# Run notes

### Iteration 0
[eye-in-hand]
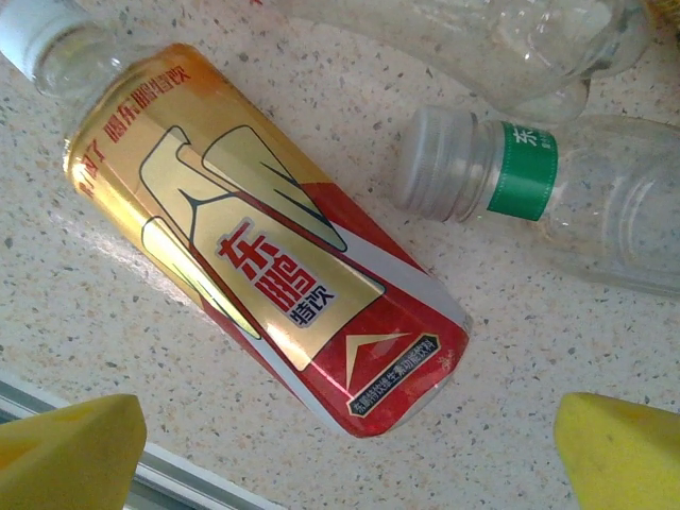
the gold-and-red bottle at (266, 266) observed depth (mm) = 126
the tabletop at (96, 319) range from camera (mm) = 198

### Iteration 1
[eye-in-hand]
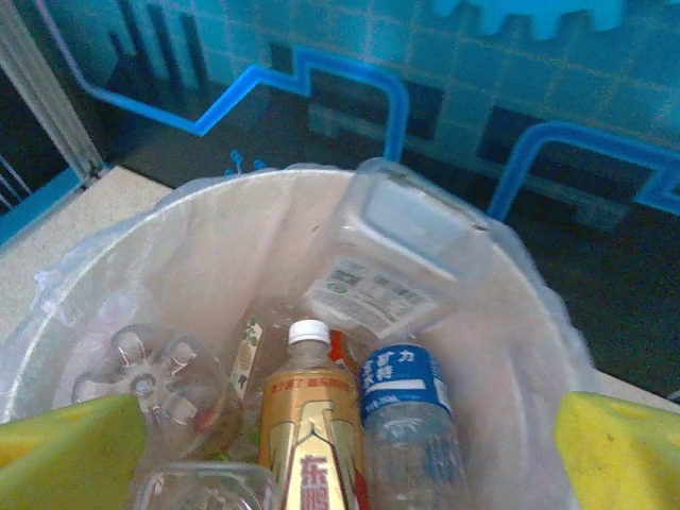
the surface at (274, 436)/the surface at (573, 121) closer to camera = surface at (274, 436)
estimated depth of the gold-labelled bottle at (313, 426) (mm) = 243
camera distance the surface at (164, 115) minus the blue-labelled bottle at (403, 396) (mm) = 277

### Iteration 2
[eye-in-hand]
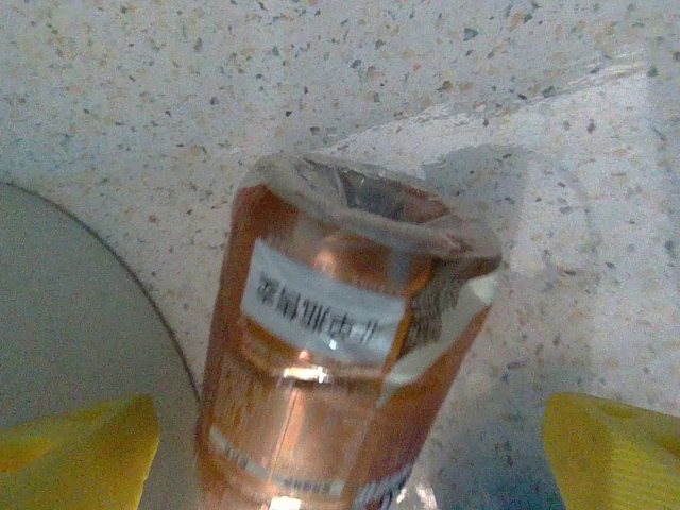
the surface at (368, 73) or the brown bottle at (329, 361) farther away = surface at (368, 73)

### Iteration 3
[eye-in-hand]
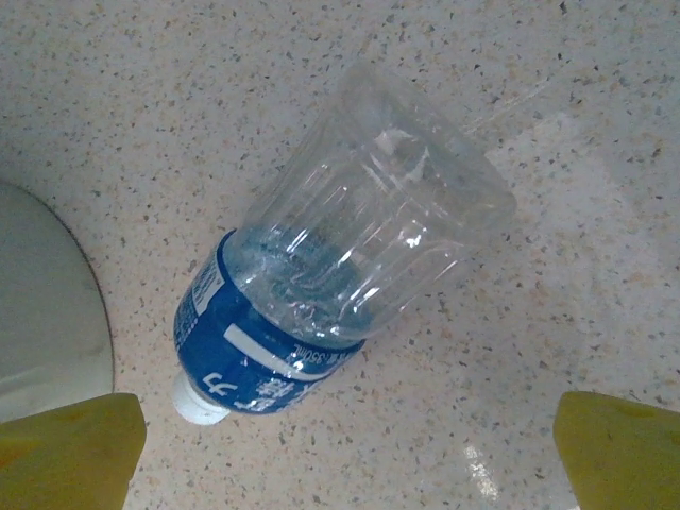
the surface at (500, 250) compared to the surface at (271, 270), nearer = surface at (271, 270)
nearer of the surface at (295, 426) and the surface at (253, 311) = surface at (253, 311)
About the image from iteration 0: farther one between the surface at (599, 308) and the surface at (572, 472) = surface at (599, 308)

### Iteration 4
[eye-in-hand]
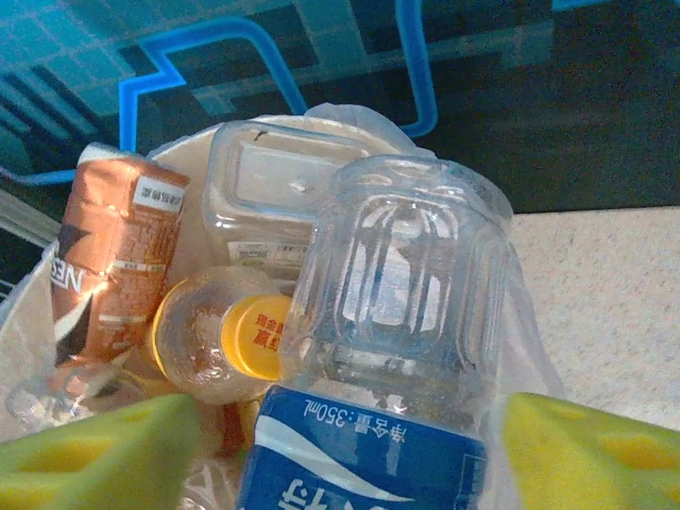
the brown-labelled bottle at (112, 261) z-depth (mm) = 208
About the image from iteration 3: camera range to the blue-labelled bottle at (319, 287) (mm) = 120
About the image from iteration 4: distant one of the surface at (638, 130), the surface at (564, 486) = surface at (638, 130)
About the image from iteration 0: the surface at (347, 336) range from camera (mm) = 131
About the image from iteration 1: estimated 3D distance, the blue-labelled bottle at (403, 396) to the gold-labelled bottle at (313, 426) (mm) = 64
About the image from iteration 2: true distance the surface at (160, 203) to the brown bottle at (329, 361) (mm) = 106
